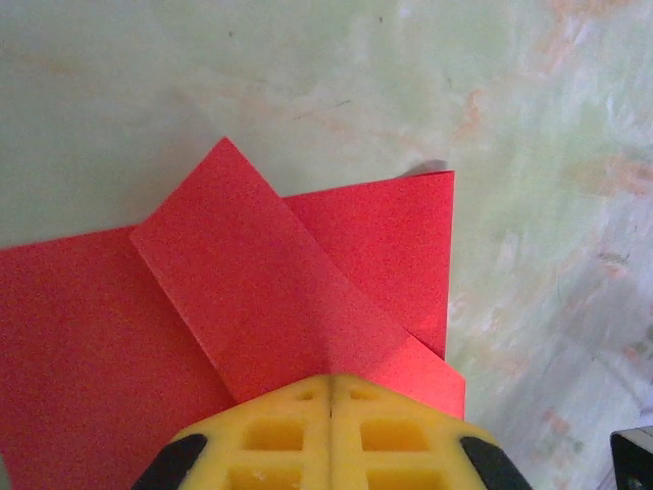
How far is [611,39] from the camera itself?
0.501 ft

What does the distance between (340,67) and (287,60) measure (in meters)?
0.012

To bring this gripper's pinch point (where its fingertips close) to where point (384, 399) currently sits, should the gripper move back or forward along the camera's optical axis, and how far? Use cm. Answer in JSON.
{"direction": "back", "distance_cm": 1.9}

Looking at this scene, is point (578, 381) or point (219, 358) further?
point (578, 381)

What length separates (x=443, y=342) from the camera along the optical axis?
118 mm

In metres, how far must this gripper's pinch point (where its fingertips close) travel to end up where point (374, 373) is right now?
0.012

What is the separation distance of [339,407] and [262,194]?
4.1cm

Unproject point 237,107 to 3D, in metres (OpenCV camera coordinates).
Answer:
(-0.014, -0.022, 0.063)

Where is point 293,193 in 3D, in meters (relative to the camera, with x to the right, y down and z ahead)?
(-0.006, -0.010, 0.075)

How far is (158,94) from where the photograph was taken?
5.6 cm

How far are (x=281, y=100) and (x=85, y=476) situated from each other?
70 mm

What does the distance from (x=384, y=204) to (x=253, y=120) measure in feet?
0.119

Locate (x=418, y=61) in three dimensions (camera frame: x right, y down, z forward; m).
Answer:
(0.020, -0.040, 0.087)

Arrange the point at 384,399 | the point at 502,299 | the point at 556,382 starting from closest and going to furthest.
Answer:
1. the point at 384,399
2. the point at 502,299
3. the point at 556,382

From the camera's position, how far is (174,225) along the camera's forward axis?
62mm

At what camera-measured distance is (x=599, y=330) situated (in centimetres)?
26.0

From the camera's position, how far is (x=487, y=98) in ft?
0.355

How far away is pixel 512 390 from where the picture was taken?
180 mm

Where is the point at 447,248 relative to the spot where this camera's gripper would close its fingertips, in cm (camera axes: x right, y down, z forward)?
(3.1, -2.9, 1.3)

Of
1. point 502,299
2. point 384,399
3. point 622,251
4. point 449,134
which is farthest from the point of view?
point 622,251

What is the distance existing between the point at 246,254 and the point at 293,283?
12 mm

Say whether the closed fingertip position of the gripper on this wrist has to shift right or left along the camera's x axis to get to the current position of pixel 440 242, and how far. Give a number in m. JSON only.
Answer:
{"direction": "right", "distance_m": 0.029}

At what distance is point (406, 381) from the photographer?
10.9 cm

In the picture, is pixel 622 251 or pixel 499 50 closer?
pixel 499 50

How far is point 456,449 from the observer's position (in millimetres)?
60

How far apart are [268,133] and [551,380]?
21.9cm
